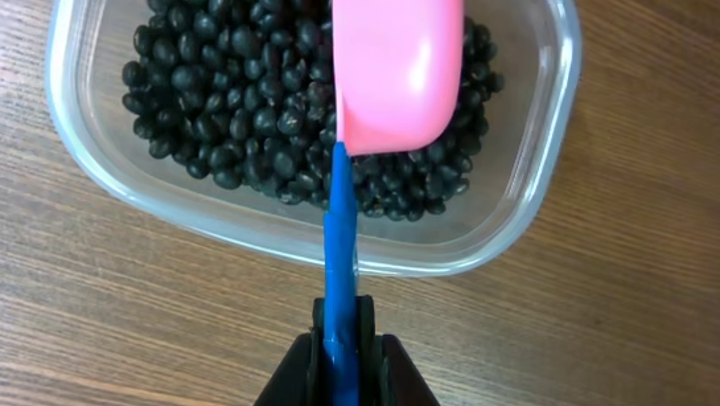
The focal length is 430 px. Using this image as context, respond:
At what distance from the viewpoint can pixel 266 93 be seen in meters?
0.16

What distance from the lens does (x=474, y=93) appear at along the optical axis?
0.17 meters

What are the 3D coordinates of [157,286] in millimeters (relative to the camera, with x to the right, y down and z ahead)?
(-96, 39, 200)

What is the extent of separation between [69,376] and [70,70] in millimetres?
153

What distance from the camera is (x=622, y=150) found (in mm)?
235

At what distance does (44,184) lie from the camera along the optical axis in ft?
0.61

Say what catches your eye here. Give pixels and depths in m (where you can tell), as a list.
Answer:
- pink scoop [396,54]: 0.116 m
- clear tub [510,210]

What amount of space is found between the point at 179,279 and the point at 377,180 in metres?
0.11

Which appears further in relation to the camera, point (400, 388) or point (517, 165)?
point (517, 165)

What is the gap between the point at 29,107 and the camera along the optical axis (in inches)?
7.13

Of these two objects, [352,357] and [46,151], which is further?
[46,151]

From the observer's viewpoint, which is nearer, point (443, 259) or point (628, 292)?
point (443, 259)

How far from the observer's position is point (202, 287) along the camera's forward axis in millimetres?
204

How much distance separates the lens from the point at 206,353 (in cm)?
20.8

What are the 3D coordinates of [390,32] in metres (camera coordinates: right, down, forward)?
(0.008, -0.046, 0.115)

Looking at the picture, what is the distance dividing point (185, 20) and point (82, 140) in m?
0.06

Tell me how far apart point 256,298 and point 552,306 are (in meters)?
0.16

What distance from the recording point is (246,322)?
20.9 centimetres
